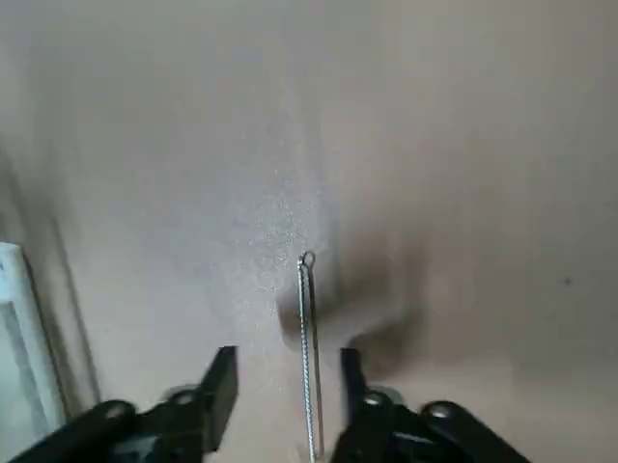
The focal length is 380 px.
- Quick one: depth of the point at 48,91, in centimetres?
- About 19.3 cm.
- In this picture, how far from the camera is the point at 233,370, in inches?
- 5.6 in from the camera.
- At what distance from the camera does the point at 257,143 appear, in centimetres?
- Estimated at 14.7 cm.
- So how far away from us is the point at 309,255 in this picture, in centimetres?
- I'd estimate 15.1 cm.
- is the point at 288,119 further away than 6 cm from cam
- yes
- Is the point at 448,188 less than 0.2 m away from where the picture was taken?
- yes
